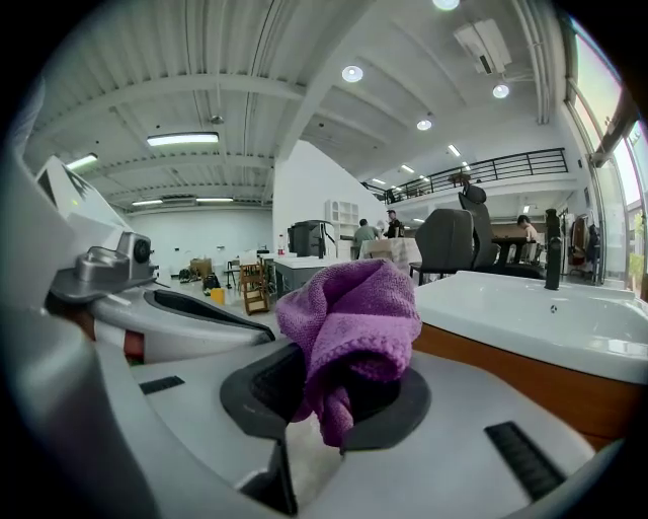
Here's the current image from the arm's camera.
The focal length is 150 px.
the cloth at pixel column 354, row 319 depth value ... 7.6 cm
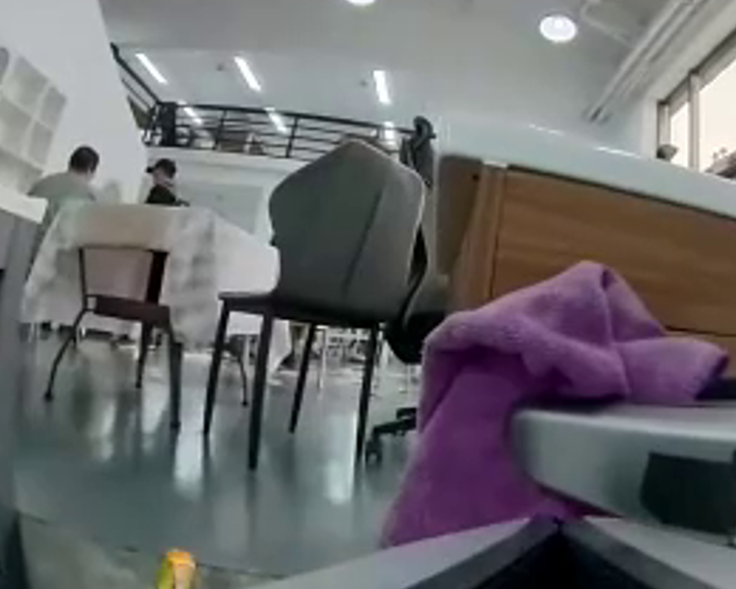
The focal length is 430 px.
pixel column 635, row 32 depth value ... 464.2 cm
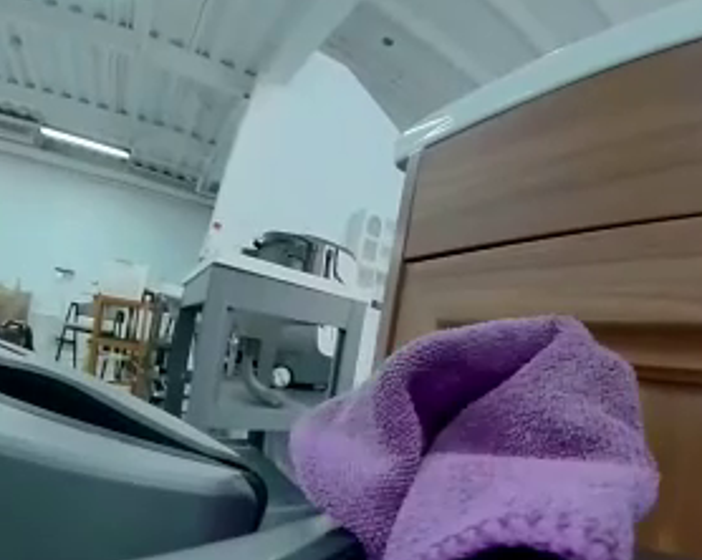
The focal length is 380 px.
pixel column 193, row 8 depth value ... 277.0 cm
